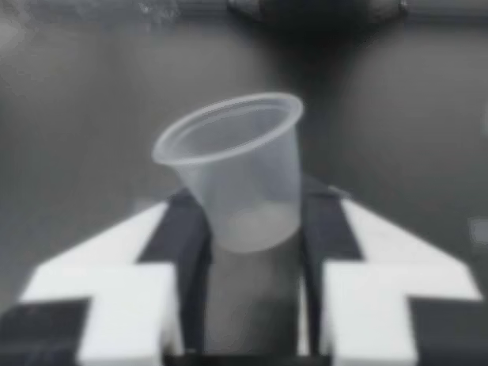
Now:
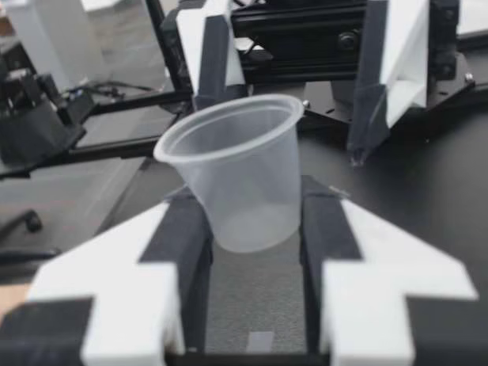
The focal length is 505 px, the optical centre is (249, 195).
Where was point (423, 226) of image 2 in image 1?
[339, 137]
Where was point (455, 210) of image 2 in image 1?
[373, 125]
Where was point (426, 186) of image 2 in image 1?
[347, 97]
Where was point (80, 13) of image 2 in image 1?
out of view
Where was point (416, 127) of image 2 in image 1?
[345, 36]
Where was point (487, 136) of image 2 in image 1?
[413, 57]
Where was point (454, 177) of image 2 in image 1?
[376, 92]
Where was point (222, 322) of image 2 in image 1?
[110, 210]
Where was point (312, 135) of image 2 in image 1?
[234, 24]
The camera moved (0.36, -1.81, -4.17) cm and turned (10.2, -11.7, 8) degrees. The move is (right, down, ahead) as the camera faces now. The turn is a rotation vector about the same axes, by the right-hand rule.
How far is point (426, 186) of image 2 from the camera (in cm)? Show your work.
Same point in image 1: (347, 97)
Lens distortion: small
With the camera's turn undone = (347, 97) rotated by (-10.2, 11.7, -8) degrees = (447, 165)
Parallax in x = 447 - 426 = 21 px
Pixels from centre = 447 - 249 = 198 px
Depth = (focal length * move right - pixels from centre * move ahead) / parallax = (505 * 0.36 - 198 * (-4.17)) / 21 = (181.8 - (-825.66)) / 21 = 1007.46 / 21 = 48.0 cm
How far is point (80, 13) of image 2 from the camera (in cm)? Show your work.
Same point in image 1: out of view, so can't triangulate
Estimated depth ≈ 363.1 cm
